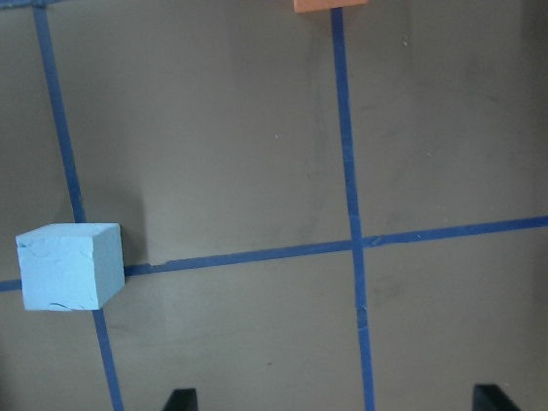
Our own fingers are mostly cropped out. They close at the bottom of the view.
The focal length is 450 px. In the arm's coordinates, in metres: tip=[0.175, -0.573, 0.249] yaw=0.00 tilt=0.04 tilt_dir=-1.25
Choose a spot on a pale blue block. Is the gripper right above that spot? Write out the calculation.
Pale blue block: pixel (70, 262)
Going straight down, the gripper lands at: (309, 256)
Error right in the picture ≈ -0.187 m
Error up in the picture ≈ 0.012 m
Picture right, in the arm's axes = (cos(yaw), sin(yaw)) = (cos(0.00), sin(0.00)) = (1.000, 0.000)
Picture up, in the arm's axes = (-sin(yaw), cos(yaw)) = (0.000, 1.000)
Move = error right × picture right + error up × picture up = -0.187 × (1.000, 0.000) + 0.012 × (0.000, 1.000) = (-0.187, 0.012) m
Goal = tip + move = (0.175, -0.573) + (-0.187, 0.012) = (-0.012, -0.561) m
Distance to move = √((-0.187)² + 0.012²) = 0.187 m
Lined up (within 0.02 m)? 0.187 ≥ 0.02, so no
